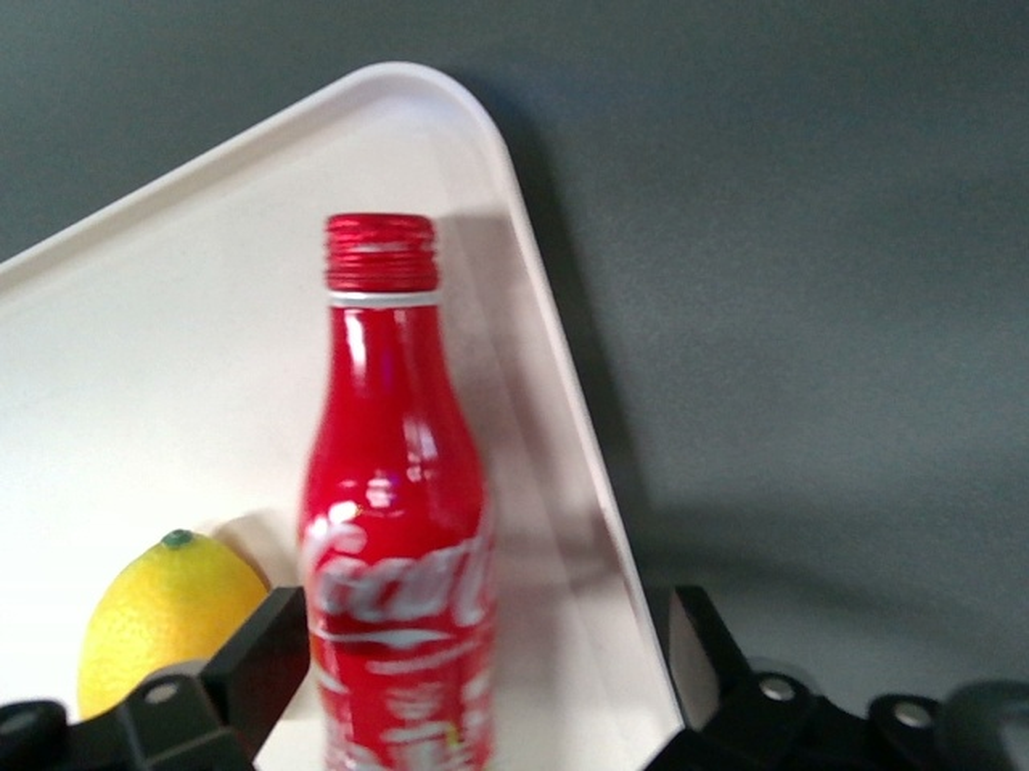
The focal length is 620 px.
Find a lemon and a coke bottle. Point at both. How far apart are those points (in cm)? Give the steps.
Lemon: at (187, 593), depth ≈ 19.3 cm
Coke bottle: at (394, 530), depth ≈ 14.4 cm
Difference across the image ≈ 8.2 cm
Depth difference = 19.3 - 14.4 = 4.9 cm
Distance = √(difference across the image² + depth difference²) = √(8.2² + 4.9²) = 9.6 cm
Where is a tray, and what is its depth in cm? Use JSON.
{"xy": [166, 325], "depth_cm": 21.8}
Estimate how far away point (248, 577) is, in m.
0.210
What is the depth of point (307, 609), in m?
0.152
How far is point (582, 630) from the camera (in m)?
0.187
